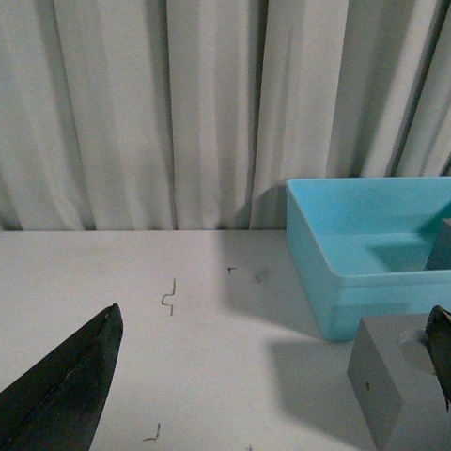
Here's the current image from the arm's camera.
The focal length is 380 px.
As seen by the hand camera, should the hand move up or down to line up on the round-recess cube near (393,375)?
[a] up
[b] down
-> [b] down
how far do the fingers have to go forward to get to the round-recess cube near (393,375)
[a] 0.120 m
[b] 0.477 m
[c] 0.301 m
[d] 0.190 m
-> [a] 0.120 m
Must the jaws be moved left so they line up with the round-recess cube near (393,375)?
[a] Yes
[b] No
-> [b] No
